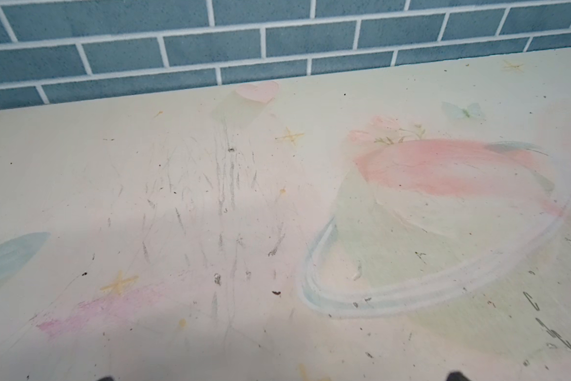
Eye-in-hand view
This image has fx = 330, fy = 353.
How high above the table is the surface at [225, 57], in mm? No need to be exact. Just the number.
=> 17
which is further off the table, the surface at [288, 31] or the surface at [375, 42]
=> surface at [288, 31]
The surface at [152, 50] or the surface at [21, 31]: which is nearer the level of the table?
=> surface at [152, 50]
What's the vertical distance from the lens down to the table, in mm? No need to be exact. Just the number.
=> 193
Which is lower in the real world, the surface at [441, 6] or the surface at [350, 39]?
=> surface at [350, 39]
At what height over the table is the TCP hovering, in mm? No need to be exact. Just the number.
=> 91
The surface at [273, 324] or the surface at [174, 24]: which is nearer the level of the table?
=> surface at [273, 324]
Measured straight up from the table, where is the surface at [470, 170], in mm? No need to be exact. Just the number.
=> 0
